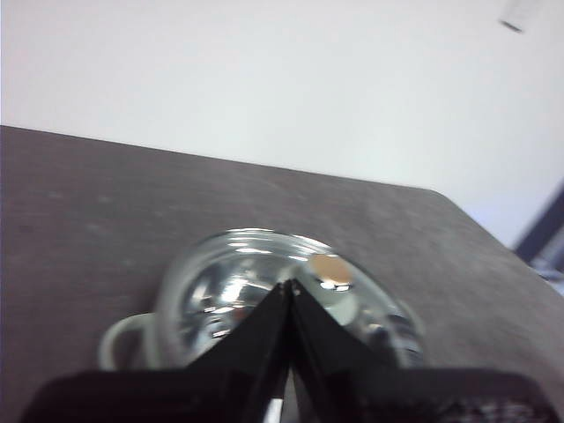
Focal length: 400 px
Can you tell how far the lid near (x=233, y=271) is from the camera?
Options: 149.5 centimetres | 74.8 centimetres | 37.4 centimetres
37.4 centimetres
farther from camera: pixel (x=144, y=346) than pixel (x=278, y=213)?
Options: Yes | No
No
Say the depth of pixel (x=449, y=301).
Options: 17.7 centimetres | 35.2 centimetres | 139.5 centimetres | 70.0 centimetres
70.0 centimetres
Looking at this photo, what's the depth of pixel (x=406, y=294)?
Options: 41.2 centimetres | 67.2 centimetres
67.2 centimetres
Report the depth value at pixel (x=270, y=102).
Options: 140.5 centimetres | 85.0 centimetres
85.0 centimetres
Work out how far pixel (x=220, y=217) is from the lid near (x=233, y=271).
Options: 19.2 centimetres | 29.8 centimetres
29.8 centimetres
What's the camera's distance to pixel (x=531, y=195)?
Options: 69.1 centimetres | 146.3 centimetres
146.3 centimetres
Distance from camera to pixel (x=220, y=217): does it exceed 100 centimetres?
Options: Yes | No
No
